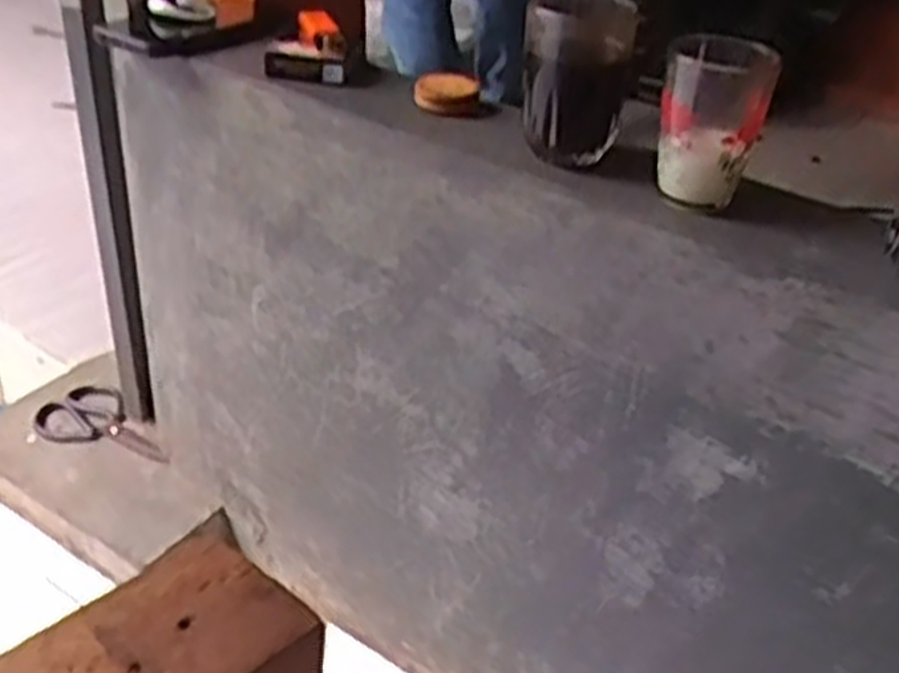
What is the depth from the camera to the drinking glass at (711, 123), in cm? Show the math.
Edges: (729, 36), (691, 208)
True size across the line of sight ≈ 11.1 cm
Size in the image = √((729 - 691)² + (208 - 36)²) = 176 px
Focal length ≈ 1040 px
Depth = focal length · true size / size in the image = 1040 · 11.1 / 176 = 65.6 cm
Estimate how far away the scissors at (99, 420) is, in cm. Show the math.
Edges: (33, 428), (166, 454)
True size across the line of sight ≈ 15.6 cm
Size in the image = √((166 - 33)² + (454 - 428)²) = 136 px
Depth = focal length · true size / size in the image = 1040 · 15.6 / 136 = 119.3 cm
